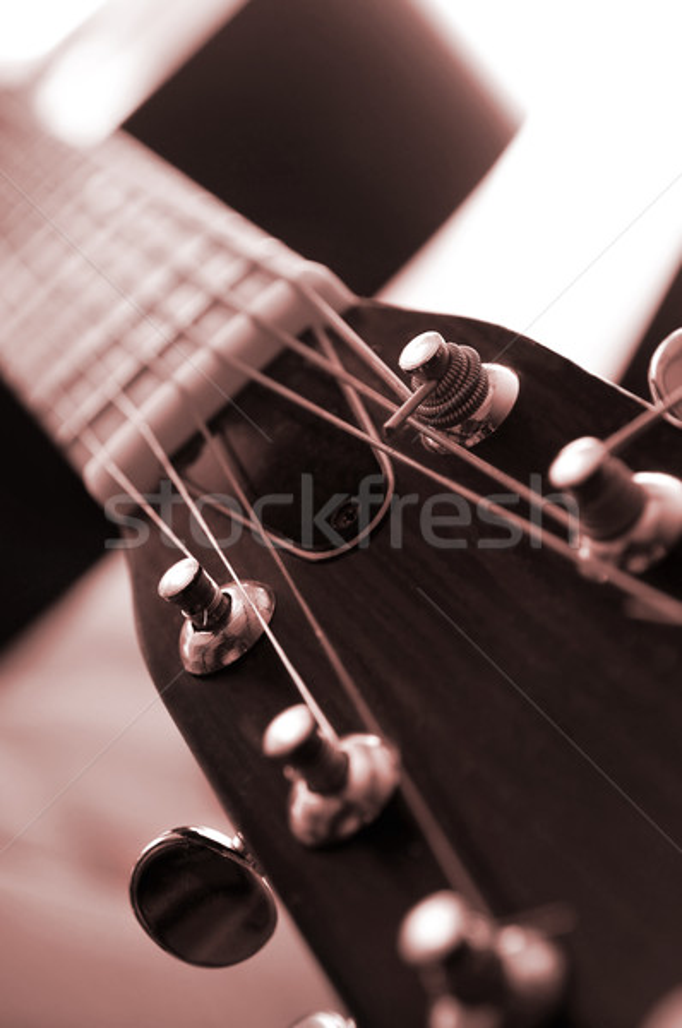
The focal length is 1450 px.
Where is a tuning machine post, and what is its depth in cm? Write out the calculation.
Pixel: (480, 967)
Endpoints: (401, 927), (561, 1004)
Apparent size = sqrt((561 - 401)^2 + (1004 - 927)^2) = 178 px
Physical size: about 1.7 cm
Depth = focal length * physical size / apparent size = 1450 * 1.7 / 178 = 13.8 cm
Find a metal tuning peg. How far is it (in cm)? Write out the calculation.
Pixel: (203, 898)
Endpoints: (143, 850), (261, 948)
Apparent size = sqrt((261 - 143)^2 + (948 - 850)^2) = 153 px
Physical size: about 2.0 cm
Depth = focal length * physical size / apparent size = 1450 * 2.0 / 153 = 19.0 cm
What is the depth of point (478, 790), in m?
0.165
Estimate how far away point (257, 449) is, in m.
0.221
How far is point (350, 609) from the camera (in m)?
0.189
